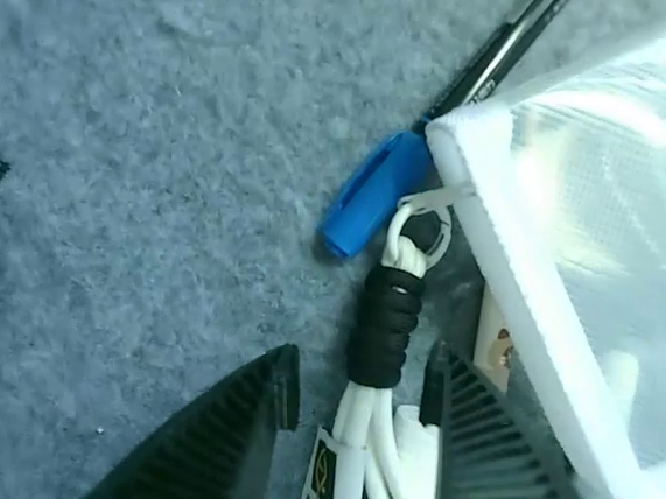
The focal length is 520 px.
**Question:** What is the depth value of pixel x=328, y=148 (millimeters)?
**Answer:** Roughly 160 millimeters from the viewpoint.

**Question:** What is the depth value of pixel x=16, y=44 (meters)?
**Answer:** Estimated at 0.158 meters.

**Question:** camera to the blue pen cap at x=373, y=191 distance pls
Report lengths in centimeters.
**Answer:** Around 15.2 centimeters.

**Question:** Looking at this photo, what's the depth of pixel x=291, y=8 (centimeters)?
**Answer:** 15.9 centimeters.

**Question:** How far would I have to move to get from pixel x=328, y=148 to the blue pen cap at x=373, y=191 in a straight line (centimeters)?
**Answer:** That's roughly 2.1 centimeters.

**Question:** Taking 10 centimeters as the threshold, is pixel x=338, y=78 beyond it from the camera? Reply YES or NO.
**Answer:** YES

